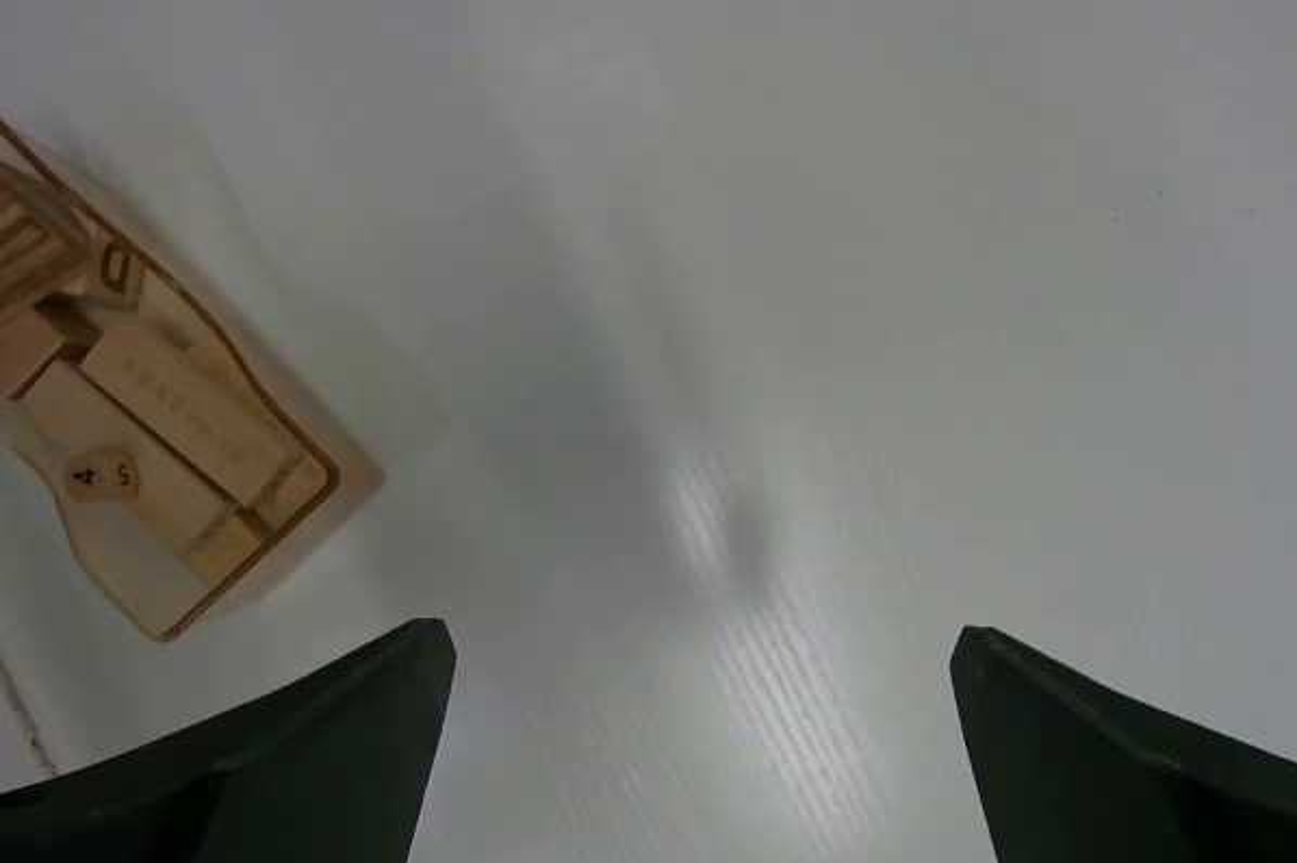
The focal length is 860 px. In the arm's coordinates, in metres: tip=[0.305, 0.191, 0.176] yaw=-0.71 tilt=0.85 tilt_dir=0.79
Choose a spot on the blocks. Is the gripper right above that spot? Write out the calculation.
Blocks: at (174, 402)
Spot straight below the gripper: (662, 581)
Offset right in the image ~ -0.172 m
Offset up in the image ~ 0.067 m
Image right, in the arm's axes = (cos(yaw), sin(yaw)) = (cos(-0.71), sin(-0.71)) = (0.758, -0.652)
Image up, in the arm's axes = (-sin(yaw), cos(yaw)) = (0.652, 0.758)
Move = offset right * image right + offset up * image up = -0.172 * (0.758, -0.652) + 0.067 * (0.652, 0.758) = (-0.087, 0.163) m
Goal = tip + move = (0.305, 0.191) + (-0.087, 0.163) = (0.218, 0.354) m
Distance to move = sqrt((-0.087)**2 + 0.163**2) = 0.185 m
Lined up (within 0.02 m)? 0.185 >= 0.02, so no
